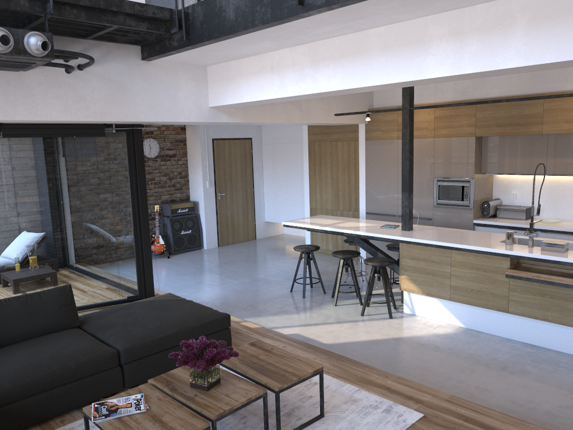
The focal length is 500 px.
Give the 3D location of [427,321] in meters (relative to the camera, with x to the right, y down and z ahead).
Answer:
(1.55, 1.09, 5.45)

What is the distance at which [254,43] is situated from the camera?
4.42 m

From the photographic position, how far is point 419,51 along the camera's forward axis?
3.73 m

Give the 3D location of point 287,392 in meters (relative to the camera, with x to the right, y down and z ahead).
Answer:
(0.01, 1.22, 3.57)

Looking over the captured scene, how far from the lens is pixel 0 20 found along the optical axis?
411 centimetres

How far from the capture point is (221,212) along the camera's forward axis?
32.2ft

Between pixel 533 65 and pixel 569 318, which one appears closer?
pixel 533 65

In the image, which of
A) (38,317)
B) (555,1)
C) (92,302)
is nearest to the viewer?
(555,1)

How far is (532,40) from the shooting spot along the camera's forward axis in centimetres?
316

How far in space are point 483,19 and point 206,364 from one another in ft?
9.44

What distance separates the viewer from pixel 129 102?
501cm

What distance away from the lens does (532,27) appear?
124 inches

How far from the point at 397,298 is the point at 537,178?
8.32ft

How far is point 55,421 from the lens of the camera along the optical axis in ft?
10.8

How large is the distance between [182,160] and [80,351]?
6.52m

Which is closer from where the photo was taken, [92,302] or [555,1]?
[555,1]

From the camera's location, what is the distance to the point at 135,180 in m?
5.69

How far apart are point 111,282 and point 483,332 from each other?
13.5 ft

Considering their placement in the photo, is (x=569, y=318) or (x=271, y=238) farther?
(x=271, y=238)

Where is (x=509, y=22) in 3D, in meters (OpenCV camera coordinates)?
(1.46, -1.31, 3.25)

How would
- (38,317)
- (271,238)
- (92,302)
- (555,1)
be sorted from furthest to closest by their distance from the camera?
(271,238) > (92,302) > (38,317) > (555,1)

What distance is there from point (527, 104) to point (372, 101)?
7.90 feet

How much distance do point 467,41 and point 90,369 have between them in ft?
11.4
